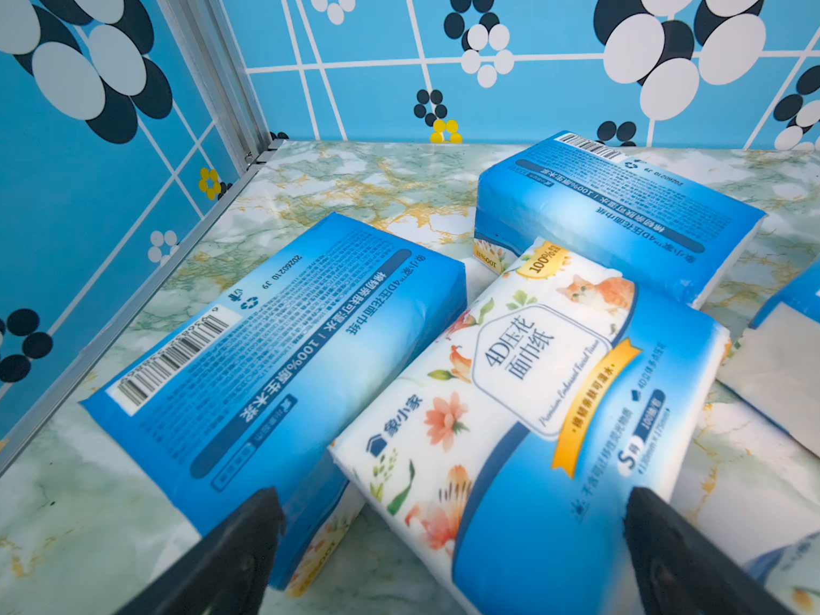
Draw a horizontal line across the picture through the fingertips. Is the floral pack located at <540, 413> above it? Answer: yes
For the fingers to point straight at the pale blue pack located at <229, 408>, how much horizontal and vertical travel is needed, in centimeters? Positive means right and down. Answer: (-7.4, -0.3)
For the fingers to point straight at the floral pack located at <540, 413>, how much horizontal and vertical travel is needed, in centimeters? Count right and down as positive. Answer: (+3.1, -0.6)
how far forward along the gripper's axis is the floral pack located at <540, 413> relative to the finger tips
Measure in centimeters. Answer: 2.7
